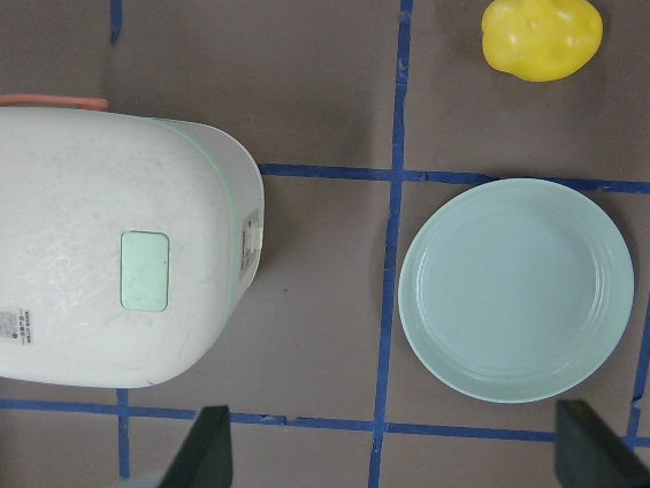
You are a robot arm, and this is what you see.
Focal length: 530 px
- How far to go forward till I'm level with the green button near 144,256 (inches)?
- 5.4 in.
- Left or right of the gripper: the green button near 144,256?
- Left.
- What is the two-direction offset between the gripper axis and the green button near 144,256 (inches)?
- Left: 4.9 in; up: 1.1 in.
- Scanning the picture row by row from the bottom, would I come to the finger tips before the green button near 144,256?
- Yes.
